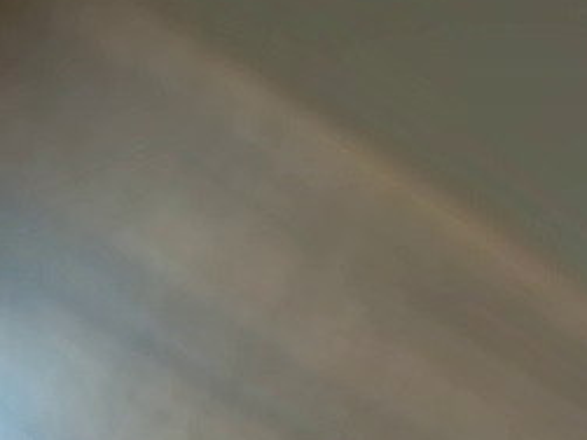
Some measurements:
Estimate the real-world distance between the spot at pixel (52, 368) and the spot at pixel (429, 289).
0.27m.
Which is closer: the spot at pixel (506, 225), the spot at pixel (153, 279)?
The spot at pixel (153, 279).
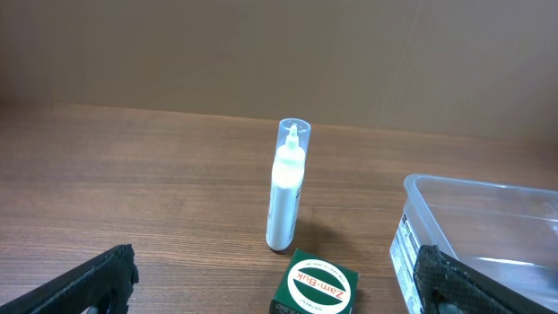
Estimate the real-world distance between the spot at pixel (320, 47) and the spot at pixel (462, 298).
0.55m.
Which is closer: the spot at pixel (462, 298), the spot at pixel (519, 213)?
The spot at pixel (462, 298).
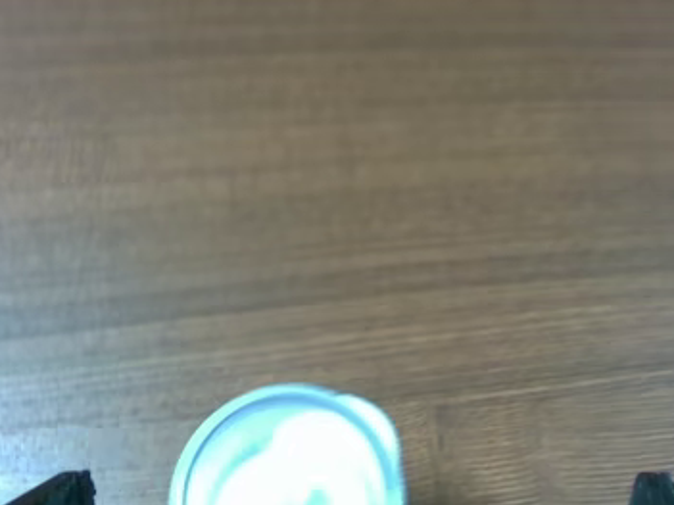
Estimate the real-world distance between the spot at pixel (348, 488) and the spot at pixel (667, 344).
0.21m.
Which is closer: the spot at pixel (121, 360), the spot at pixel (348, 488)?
The spot at pixel (348, 488).
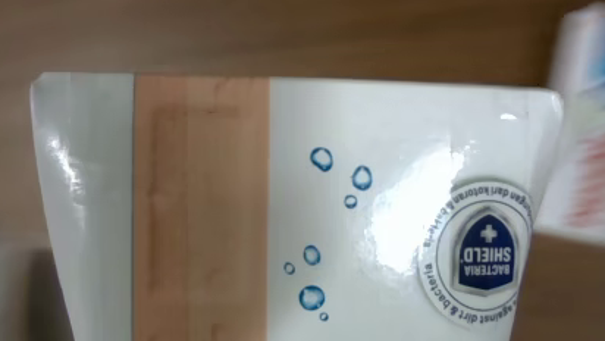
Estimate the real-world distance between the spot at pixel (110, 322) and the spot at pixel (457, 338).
0.05m.
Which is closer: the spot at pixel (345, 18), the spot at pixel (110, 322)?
The spot at pixel (110, 322).
